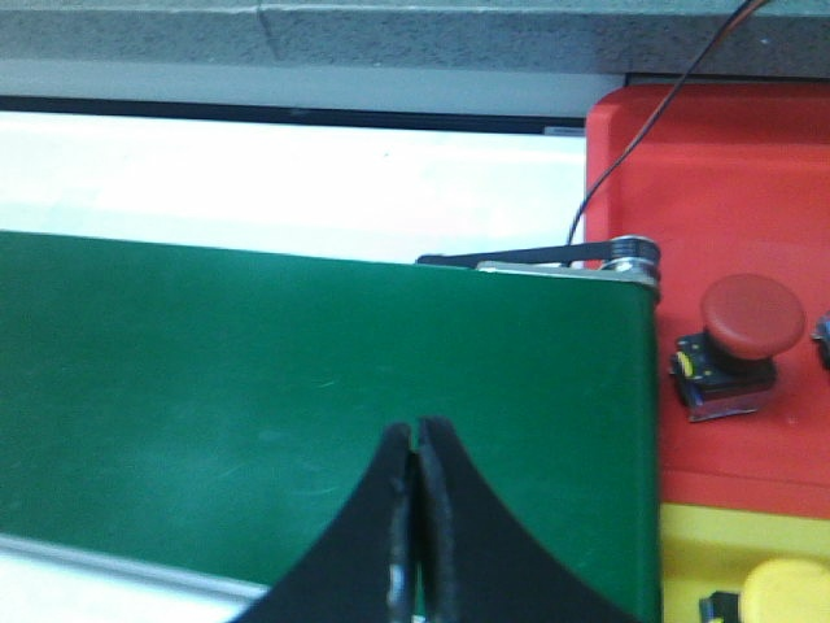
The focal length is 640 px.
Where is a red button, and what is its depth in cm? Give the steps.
Position in the image: (751, 318)
Opposite edges: (753, 274), (753, 360)
Size in pixels = 360 - 274 = 86 px
Real size: about 3.6 cm
Distance from the camera = focal length * real size / size in pixels = 640 * 3.6 / 86 = 26.8 cm
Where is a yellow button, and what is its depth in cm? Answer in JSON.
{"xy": [781, 593], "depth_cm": 19.8}
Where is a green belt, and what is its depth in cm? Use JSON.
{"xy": [300, 391], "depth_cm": 26.8}
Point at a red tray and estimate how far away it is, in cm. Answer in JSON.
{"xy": [726, 170], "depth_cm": 39.1}
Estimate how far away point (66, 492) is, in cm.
25.6
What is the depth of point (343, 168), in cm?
43.8
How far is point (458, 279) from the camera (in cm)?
28.7
